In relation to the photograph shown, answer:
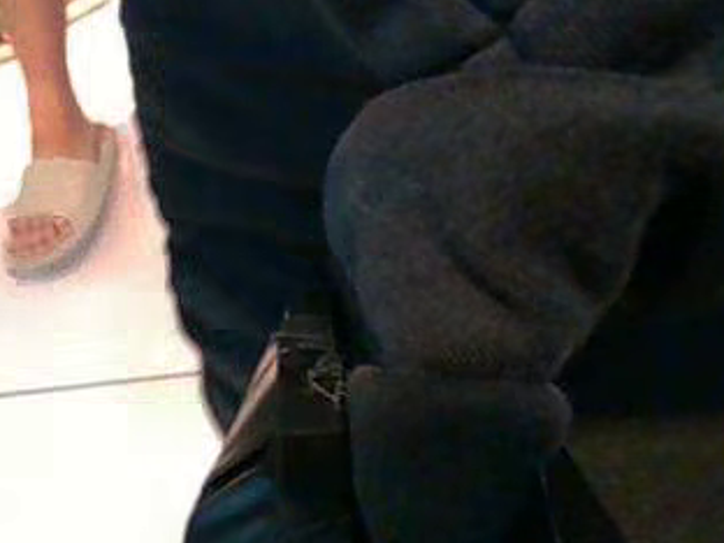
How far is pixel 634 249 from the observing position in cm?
7.3

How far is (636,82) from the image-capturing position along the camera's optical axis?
71mm

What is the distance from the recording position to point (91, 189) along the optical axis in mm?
1014

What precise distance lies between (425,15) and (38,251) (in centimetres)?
95.4

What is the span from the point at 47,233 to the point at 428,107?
3.154 feet

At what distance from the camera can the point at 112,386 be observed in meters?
0.916

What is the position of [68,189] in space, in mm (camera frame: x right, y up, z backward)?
(-318, 89, -990)

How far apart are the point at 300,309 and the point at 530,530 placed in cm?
2.9

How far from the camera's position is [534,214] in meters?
0.068

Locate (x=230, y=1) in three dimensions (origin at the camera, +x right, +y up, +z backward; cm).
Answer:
(-1.4, 2.9, -9.7)

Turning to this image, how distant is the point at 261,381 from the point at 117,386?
2.857 feet

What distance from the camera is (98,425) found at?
89.2cm

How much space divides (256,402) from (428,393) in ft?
0.072

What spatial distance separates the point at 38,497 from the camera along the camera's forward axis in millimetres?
851

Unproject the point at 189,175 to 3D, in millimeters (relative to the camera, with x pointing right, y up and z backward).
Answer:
(-23, 13, -124)

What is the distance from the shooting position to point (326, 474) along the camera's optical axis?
70 mm

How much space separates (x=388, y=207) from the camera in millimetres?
71
